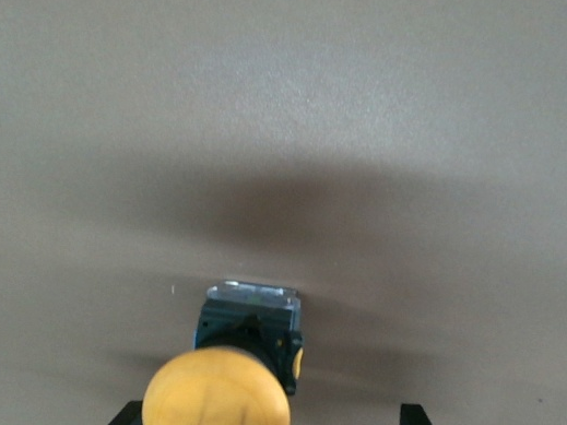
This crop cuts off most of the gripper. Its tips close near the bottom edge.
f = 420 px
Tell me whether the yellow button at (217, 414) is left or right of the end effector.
Left.
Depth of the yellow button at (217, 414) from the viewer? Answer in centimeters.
10.6 cm.
